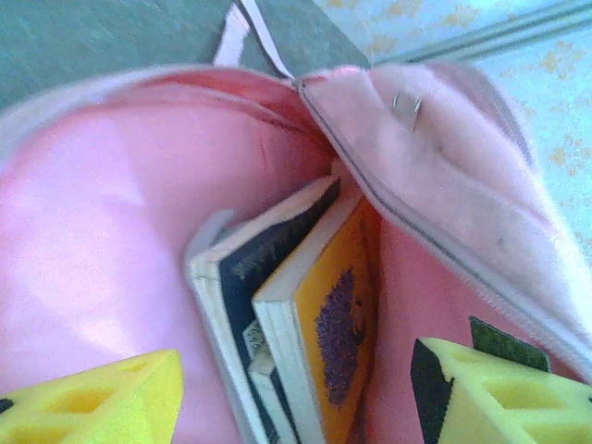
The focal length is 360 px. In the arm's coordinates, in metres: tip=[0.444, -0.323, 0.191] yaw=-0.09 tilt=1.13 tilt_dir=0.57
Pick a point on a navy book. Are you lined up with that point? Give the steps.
Navy book: pixel (245, 268)
Spot straight below the gripper: (22, 320)
Gap right in the image ≈ 0.085 m
Gap up in the image ≈ 0.025 m
Image right, in the arm's axes = (cos(yaw), sin(yaw)) = (cos(-0.09), sin(-0.09)) = (0.996, -0.090)
Image up, in the arm's axes = (-sin(yaw), cos(yaw)) = (0.090, 0.996)
Move = gap right × image right + gap up × image up = 0.085 × (0.996, -0.090) + 0.025 × (0.090, 0.996) = (0.087, 0.017) m
New position = tip + move = (0.444, -0.323) + (0.087, 0.017) = (0.531, -0.306) m
Length of the move = √(0.087² + 0.017²) = 0.089 m
Lined up (within 0.02 m)? 0.089 ≥ 0.02, so no
